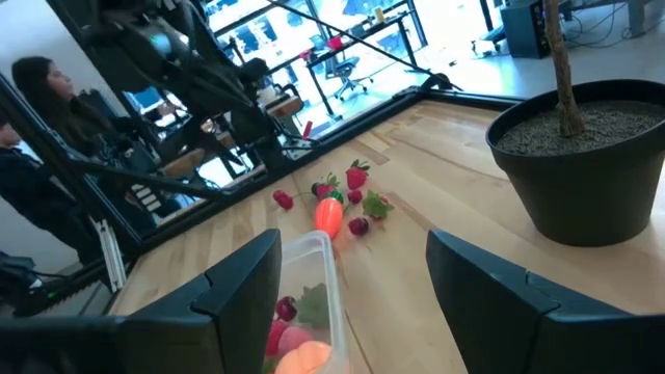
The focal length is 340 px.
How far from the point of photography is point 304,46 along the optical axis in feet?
11.303

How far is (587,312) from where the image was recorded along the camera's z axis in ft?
0.193

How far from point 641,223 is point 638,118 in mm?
79

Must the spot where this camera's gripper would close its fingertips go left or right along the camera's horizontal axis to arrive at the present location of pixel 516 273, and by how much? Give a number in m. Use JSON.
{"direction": "right", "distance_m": 0.031}

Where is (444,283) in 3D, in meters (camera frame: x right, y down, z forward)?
(0.032, 0.027, 0.095)

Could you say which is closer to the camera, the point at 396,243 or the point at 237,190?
the point at 396,243

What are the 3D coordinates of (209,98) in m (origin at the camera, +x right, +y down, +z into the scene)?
(-0.160, -0.118, 0.446)

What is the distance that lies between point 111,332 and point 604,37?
3631 millimetres

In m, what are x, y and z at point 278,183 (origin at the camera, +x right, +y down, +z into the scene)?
(-0.111, -0.009, 0.726)

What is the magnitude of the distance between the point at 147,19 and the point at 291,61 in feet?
10.770

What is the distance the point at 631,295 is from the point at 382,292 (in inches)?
7.22

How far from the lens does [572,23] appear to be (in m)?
3.078

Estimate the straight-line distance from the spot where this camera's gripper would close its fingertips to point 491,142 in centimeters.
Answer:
22.5

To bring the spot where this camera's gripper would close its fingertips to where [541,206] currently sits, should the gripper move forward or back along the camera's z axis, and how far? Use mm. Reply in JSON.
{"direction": "forward", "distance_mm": 155}

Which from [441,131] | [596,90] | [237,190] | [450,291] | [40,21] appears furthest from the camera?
[40,21]

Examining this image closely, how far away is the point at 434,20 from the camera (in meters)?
3.618

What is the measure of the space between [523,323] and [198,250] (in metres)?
0.614

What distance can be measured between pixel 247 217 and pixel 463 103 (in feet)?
1.518

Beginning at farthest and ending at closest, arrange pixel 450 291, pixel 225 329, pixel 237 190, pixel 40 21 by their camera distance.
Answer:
1. pixel 40 21
2. pixel 237 190
3. pixel 450 291
4. pixel 225 329

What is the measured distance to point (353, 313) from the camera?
318 mm

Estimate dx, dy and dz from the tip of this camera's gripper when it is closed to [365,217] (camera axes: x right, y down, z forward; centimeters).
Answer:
(3.5, 2.2, 34.5)

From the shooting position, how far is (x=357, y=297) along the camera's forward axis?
33.2 centimetres

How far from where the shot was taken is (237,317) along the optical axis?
0.217 feet

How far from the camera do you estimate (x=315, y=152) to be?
75.6 cm

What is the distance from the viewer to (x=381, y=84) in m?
3.681

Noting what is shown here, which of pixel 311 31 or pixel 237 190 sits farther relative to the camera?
pixel 311 31

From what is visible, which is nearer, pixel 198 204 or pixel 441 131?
pixel 441 131
